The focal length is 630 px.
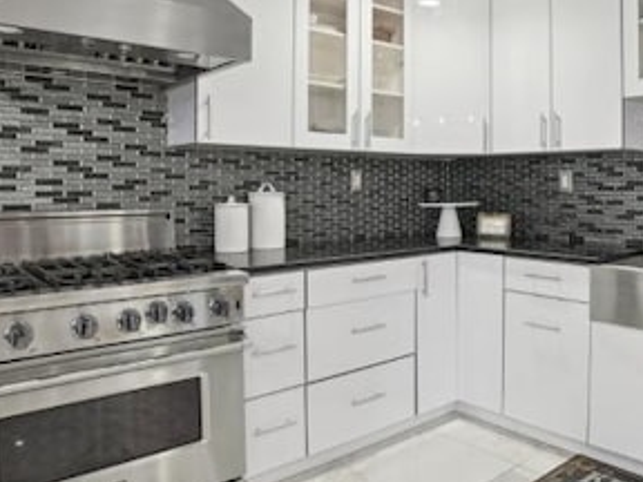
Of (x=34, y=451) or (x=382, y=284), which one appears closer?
(x=34, y=451)

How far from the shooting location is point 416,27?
3.33m

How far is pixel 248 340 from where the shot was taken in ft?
8.22

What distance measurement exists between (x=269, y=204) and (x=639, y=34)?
1.92 metres

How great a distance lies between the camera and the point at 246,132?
2795mm

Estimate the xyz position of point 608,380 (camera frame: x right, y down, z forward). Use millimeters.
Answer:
(1225, 594, 2573)

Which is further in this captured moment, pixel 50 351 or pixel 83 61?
pixel 83 61

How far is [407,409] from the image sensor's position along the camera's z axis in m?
3.06

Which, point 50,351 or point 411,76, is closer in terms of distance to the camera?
point 50,351

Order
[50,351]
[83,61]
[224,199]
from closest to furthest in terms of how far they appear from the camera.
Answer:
1. [50,351]
2. [83,61]
3. [224,199]

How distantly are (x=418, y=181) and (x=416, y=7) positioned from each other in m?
1.05

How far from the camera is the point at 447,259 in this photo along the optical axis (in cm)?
315

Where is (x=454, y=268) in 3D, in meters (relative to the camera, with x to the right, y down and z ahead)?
(0.69, 0.14, 3.18)

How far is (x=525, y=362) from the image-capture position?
9.57 feet

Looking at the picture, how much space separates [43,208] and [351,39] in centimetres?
156

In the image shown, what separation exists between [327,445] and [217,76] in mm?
1622

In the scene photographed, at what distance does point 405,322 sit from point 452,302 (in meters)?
0.33

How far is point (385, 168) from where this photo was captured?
3656mm

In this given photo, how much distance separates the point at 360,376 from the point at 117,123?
4.95 feet

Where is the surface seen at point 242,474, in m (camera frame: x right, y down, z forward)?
(-0.27, 0.85, 2.49)

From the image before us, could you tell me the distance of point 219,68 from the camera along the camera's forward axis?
2.56m

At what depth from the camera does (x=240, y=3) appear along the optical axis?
2.71 meters

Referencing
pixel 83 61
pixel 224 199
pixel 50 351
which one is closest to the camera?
pixel 50 351
